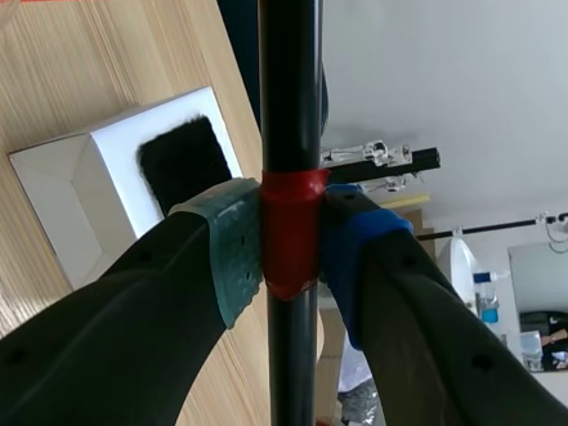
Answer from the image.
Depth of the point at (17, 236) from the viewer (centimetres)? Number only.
36.2
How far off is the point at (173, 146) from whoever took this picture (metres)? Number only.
0.393
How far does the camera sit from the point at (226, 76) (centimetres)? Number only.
61.9
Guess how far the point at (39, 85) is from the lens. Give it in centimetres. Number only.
38.7
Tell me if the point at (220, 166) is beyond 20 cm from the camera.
yes
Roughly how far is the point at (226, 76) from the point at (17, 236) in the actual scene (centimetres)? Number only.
33.3
